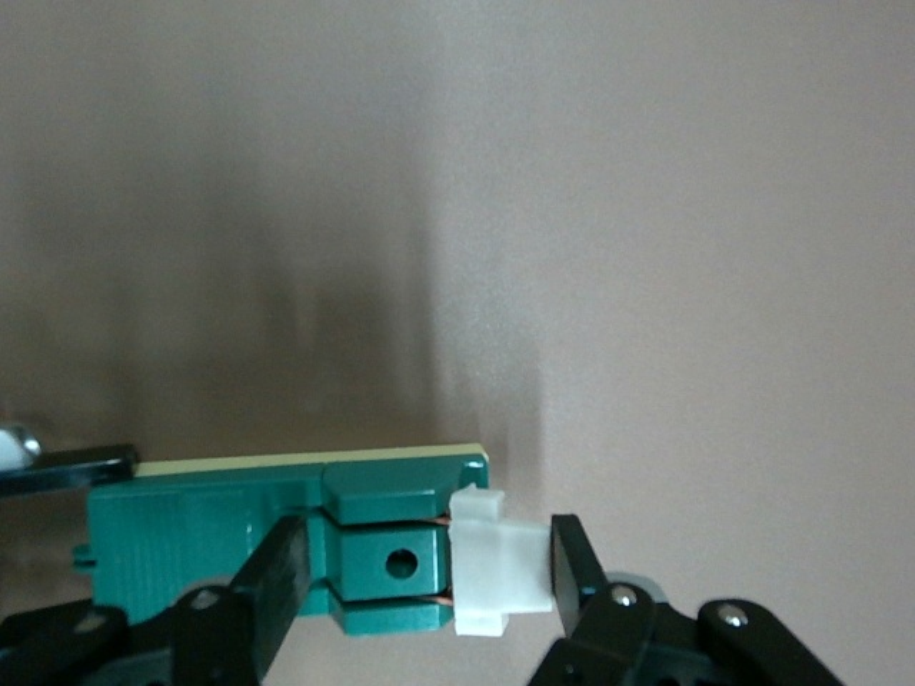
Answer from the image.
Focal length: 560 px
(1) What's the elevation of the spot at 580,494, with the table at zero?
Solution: 0.000 m
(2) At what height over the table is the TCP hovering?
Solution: 0.033 m
